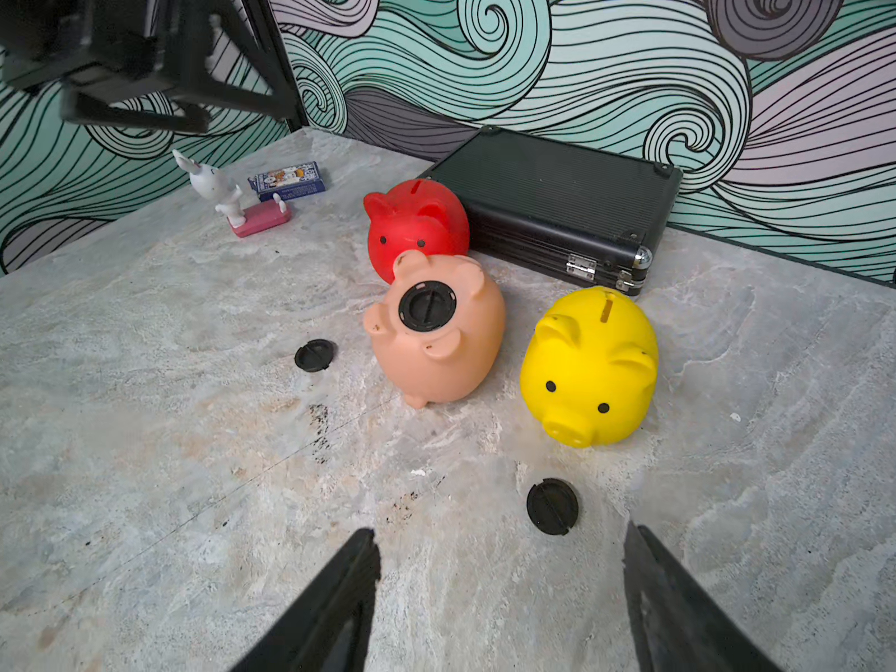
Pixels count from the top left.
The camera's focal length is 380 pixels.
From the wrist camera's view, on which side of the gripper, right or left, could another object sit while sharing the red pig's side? left
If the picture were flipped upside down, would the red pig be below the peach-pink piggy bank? yes
